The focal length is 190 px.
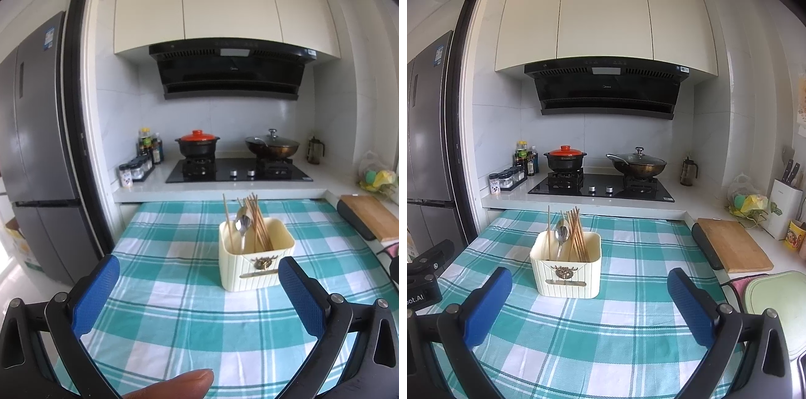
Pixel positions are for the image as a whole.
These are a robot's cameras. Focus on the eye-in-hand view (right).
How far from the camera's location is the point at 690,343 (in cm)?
29.1

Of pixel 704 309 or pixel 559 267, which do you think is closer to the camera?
pixel 704 309

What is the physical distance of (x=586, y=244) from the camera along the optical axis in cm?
48.4

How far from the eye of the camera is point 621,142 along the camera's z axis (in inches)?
50.44

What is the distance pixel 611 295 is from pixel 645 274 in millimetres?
132

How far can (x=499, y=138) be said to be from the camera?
3.177ft

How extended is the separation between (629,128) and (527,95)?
0.783 metres

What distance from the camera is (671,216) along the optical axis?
2.702 feet

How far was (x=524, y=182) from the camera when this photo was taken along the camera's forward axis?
110.6 centimetres

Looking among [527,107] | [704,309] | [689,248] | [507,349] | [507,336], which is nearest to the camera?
[704,309]

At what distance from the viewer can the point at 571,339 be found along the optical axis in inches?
12.12

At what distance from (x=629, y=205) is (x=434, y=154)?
3.537 feet

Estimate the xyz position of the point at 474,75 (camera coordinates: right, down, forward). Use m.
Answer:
(-0.622, -0.637, 0.604)

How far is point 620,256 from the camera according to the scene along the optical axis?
58.7 centimetres

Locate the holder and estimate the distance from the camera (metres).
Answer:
[566, 263], 0.372 metres

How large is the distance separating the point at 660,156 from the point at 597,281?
1.100 metres

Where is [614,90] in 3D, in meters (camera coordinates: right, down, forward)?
(0.062, -0.660, 1.007)

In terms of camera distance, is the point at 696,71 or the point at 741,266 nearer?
the point at 741,266
